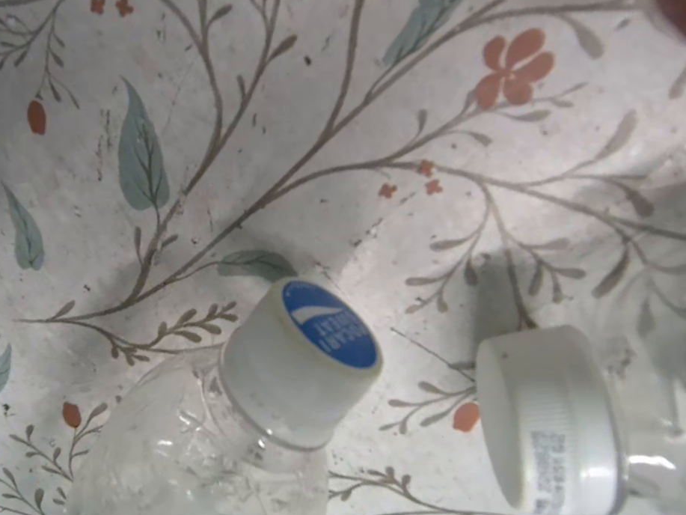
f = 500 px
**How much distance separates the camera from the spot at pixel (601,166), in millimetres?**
Roughly 137 millimetres from the viewpoint.

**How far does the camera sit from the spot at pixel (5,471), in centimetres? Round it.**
Somewhere near 17 centimetres.

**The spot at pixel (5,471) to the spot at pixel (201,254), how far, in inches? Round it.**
About 5 inches apart.

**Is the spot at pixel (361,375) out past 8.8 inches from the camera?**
No.

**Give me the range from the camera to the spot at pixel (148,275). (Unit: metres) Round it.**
I'd say 0.14 metres.

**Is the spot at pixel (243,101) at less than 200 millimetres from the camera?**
Yes.

